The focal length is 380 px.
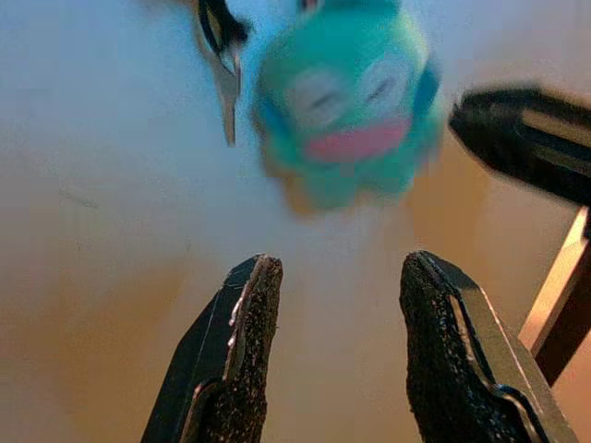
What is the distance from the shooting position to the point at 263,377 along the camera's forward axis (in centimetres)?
8.6

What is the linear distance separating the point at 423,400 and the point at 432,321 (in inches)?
0.78

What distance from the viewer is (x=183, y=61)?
14.4cm

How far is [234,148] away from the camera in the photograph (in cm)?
17.1

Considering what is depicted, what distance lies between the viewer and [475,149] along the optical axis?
0.160 m

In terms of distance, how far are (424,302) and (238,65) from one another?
0.117 metres

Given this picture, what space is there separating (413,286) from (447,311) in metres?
0.027

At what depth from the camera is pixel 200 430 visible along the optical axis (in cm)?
6.2

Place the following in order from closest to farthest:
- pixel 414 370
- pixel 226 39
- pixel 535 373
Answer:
pixel 535 373 → pixel 414 370 → pixel 226 39

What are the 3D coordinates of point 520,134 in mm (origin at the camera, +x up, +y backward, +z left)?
(33, -145, -86)

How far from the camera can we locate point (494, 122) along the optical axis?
0.491 ft

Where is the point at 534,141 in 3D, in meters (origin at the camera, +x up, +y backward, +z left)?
(0.030, -0.143, -0.090)

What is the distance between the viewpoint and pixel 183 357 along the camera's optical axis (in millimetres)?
69

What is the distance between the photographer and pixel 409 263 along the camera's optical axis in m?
0.106

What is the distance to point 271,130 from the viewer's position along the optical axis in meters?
0.171

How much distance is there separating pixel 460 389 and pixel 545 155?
114mm

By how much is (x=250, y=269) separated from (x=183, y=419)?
0.127 feet

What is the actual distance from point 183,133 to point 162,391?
118 mm

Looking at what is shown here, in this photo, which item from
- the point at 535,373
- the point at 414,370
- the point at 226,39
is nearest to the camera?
the point at 535,373

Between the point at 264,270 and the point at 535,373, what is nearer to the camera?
the point at 535,373

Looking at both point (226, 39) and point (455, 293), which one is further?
point (226, 39)

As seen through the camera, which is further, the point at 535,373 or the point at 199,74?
the point at 199,74

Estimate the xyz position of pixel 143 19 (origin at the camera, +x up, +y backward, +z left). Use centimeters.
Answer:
(7.1, -13.2, 5.5)
